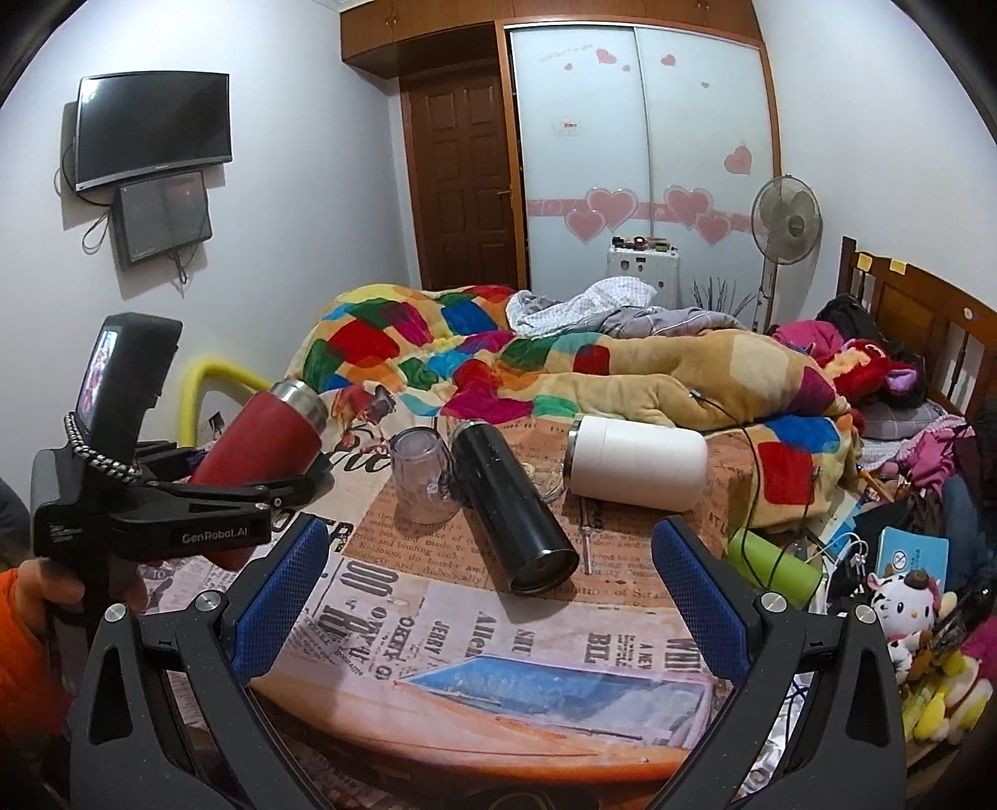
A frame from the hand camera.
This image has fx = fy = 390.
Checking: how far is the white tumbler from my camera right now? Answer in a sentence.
The distance between the lens and the white tumbler is 0.339 metres.
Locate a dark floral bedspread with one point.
I don't see any dark floral bedspread in this image.
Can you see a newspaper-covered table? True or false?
True.
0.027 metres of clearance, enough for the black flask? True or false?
False.
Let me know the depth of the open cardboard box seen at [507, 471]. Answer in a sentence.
I can't answer that: there isn't an open cardboard box in the photo.
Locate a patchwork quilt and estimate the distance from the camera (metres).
[499, 368], 0.881 metres
